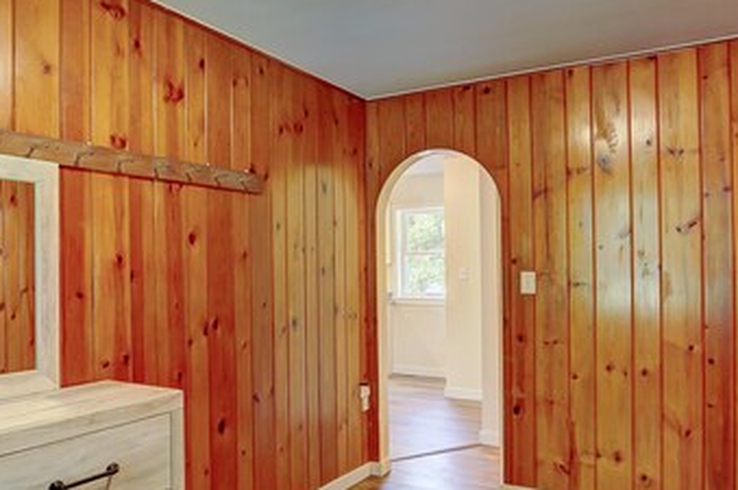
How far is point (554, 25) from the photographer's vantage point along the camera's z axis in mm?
2952

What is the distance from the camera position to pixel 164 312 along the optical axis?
8.09 ft

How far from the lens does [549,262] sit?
3.57m

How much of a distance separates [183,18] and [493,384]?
341cm

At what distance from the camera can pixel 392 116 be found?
4.00m

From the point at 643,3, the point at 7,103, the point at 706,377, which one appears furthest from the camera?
the point at 706,377

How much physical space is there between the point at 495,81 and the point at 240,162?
1.59 metres

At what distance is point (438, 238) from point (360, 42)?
15.9 ft

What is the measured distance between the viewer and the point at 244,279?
2.94m

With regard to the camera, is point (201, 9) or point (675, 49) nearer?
point (201, 9)

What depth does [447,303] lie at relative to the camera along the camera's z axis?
661 cm

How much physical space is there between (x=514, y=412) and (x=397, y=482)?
84 centimetres

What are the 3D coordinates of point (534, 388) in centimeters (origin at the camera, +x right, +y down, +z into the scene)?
(89, 80, 359)

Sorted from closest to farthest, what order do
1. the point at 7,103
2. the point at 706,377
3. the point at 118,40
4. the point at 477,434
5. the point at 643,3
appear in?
the point at 7,103, the point at 118,40, the point at 643,3, the point at 706,377, the point at 477,434

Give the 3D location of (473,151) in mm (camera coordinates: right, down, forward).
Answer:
(570, -527, 3757)

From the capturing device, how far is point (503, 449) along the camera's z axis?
363 cm

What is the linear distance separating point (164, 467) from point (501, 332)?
2.25 m

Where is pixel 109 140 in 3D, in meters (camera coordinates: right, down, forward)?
(-0.98, -0.39, 2.27)

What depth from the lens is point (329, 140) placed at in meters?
3.70

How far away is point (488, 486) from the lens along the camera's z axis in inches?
149

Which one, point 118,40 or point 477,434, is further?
point 477,434

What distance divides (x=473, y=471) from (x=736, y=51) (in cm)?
269

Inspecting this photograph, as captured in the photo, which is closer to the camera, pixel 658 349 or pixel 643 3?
pixel 643 3
